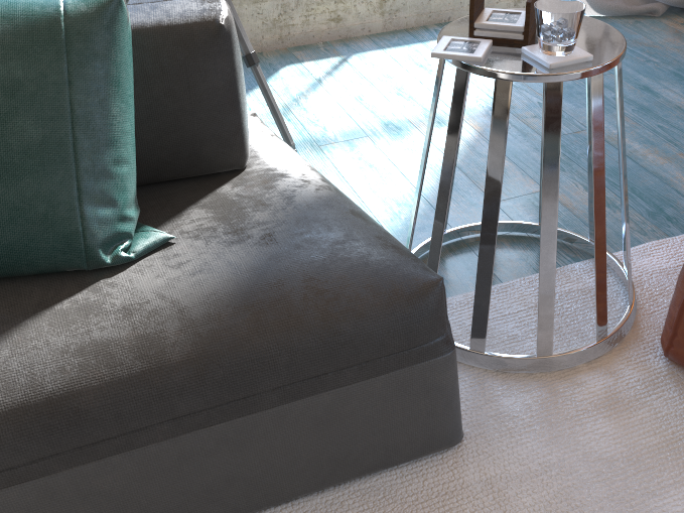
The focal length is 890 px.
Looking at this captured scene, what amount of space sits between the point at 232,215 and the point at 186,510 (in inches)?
20.3

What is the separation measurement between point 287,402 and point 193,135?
58cm

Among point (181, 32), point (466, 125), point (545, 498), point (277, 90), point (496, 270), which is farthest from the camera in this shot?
point (277, 90)

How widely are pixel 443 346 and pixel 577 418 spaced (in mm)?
359

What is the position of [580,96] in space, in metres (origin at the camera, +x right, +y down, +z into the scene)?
(0.80, -0.53, 2.93)

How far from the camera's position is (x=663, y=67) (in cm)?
311

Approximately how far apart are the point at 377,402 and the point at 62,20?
0.80 m

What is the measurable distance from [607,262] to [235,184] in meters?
0.92

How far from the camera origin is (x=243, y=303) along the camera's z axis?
4.68ft

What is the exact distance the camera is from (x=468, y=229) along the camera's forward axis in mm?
2220

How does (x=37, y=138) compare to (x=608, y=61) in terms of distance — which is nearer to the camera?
(x=37, y=138)

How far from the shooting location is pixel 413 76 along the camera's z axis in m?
3.13

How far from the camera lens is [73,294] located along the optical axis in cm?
144

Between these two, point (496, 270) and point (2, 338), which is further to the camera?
point (496, 270)

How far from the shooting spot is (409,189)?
2.46 metres

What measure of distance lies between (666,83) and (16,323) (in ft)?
7.77

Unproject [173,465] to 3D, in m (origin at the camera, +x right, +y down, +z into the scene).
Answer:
(-0.26, 0.33, 1.42)

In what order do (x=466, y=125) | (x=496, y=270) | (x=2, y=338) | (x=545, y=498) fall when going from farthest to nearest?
1. (x=466, y=125)
2. (x=496, y=270)
3. (x=545, y=498)
4. (x=2, y=338)

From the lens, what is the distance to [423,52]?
10.9ft

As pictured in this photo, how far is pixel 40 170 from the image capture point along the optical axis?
142 centimetres

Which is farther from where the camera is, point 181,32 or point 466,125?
point 466,125

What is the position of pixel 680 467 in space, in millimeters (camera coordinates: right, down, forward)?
(606, 378, 1565)

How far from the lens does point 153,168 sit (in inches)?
69.0
